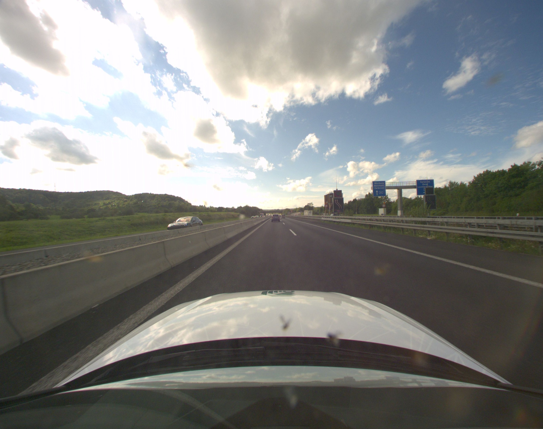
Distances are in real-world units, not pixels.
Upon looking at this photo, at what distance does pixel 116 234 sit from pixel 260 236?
19808 millimetres

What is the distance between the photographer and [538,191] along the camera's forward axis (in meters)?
35.2

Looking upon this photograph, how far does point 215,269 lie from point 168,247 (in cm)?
169

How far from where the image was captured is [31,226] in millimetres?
22944

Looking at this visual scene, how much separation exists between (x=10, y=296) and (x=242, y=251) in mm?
6354

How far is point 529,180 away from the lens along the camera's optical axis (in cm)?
4089

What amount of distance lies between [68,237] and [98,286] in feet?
84.4

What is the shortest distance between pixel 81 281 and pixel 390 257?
7.86 meters

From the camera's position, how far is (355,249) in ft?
28.7

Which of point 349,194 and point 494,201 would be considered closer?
point 349,194

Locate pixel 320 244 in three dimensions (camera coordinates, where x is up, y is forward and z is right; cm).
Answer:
(-156, 1020, 226)

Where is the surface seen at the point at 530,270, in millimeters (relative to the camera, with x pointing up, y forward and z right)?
(-1428, 5142, 6449)

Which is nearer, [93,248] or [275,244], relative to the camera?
[93,248]

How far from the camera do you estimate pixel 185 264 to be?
20.9ft

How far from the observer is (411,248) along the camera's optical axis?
860 cm

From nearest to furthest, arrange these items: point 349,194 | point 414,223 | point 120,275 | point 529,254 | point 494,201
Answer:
point 120,275 < point 529,254 < point 414,223 < point 349,194 < point 494,201

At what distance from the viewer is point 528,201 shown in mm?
37350

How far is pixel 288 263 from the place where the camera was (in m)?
6.45

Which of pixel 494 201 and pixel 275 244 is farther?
pixel 494 201

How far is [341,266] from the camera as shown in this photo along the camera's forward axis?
580 cm

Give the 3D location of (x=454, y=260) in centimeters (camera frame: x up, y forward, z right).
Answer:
(-144, 627, 555)

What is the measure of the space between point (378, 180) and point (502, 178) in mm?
26694

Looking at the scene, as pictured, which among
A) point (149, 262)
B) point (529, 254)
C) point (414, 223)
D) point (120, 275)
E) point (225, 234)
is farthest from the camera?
point (414, 223)
